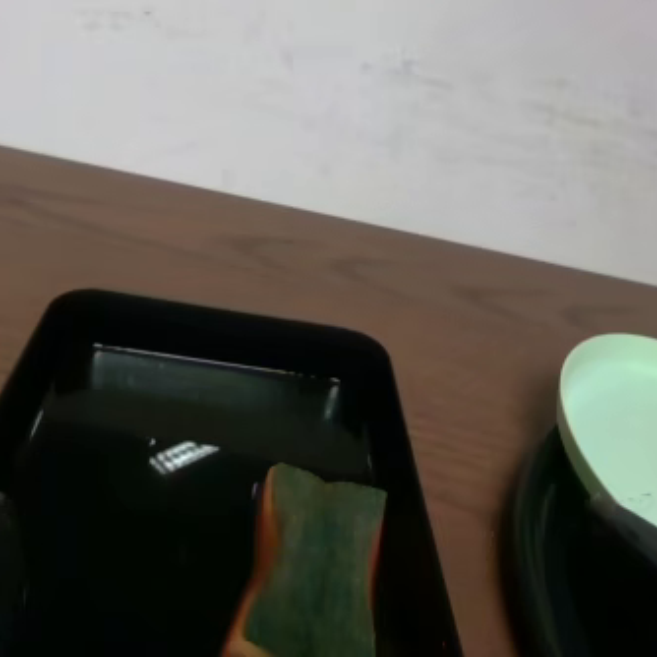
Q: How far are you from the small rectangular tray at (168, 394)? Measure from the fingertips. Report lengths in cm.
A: roughly 26.5 centimetres
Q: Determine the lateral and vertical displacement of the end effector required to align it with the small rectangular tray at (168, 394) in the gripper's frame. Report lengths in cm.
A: 7.1 centimetres left, then 12.6 centimetres down
